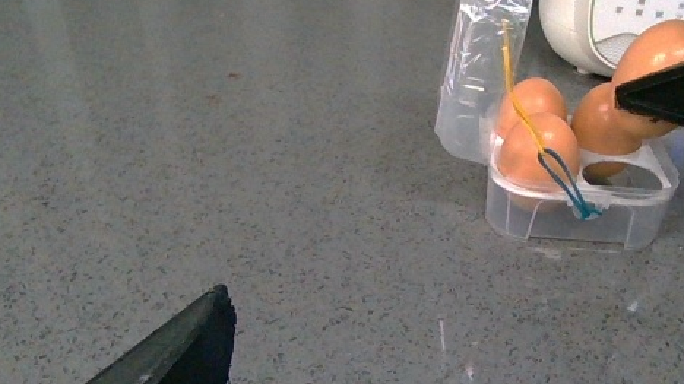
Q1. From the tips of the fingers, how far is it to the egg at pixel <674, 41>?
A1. 230 millimeters

